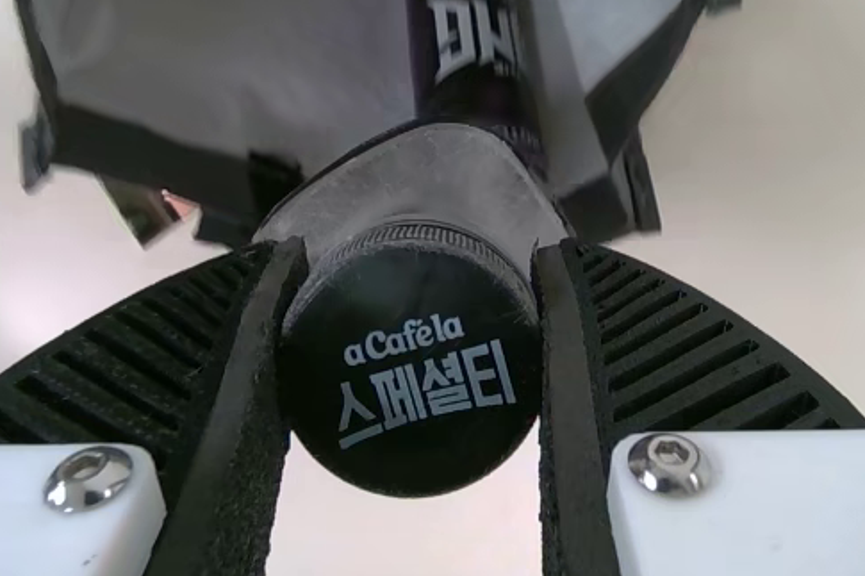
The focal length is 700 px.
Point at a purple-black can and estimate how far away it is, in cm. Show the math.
Location: (466, 47)
Endpoints: (411, 53), (521, 37)
Size in the image = √((521 - 411)² + (53 - 37)²) = 111 px
Actual size ≈ 5.2 cm
Depth = focal length · actual size / size in the image = 700 · 5.2 / 111 = 32.8 cm
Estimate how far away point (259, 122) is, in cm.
29.1
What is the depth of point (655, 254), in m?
0.365
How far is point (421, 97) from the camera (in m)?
0.322
